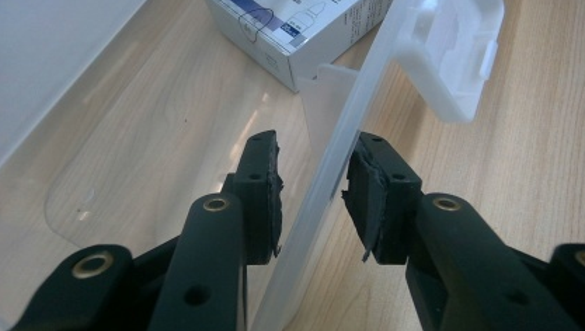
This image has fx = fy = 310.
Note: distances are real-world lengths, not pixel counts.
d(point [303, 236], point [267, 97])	0.136 meters
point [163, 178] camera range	0.189 meters
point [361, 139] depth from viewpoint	0.100 meters
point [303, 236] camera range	0.084 meters
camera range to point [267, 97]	0.203 meters
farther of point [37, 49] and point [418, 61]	Point [37, 49]
